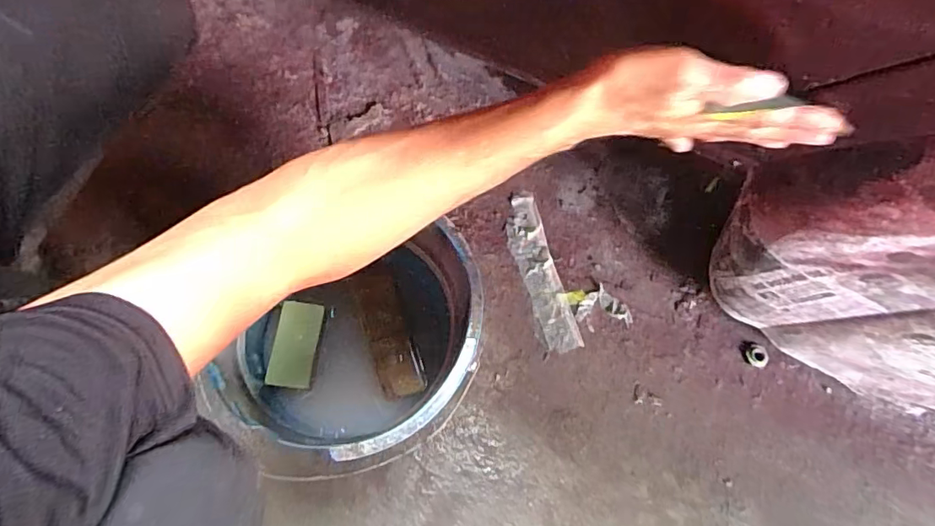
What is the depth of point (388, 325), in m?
0.606
